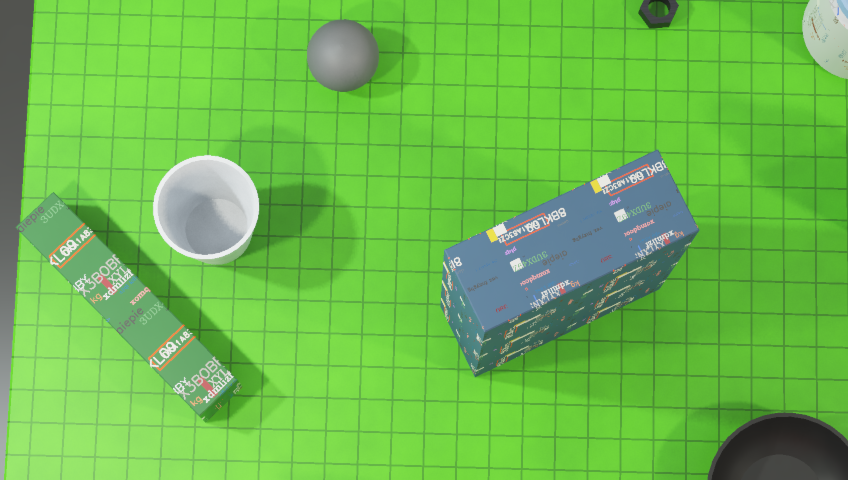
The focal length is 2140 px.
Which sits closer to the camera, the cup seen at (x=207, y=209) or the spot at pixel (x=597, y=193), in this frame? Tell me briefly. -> The spot at pixel (x=597, y=193) is closer to the camera.
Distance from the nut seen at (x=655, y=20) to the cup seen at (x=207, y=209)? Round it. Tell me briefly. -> About 0.4 m apart.
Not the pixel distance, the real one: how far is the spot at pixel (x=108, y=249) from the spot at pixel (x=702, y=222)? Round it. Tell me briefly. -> 0.4 m or so.
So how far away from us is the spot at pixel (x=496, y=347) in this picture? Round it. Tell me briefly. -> 1.5 m or so.
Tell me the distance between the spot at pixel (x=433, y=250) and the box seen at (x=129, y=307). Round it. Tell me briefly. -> The distance is about 0.2 m.
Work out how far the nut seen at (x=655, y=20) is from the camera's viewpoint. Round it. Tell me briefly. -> The camera is 1.6 m from the nut seen at (x=655, y=20).
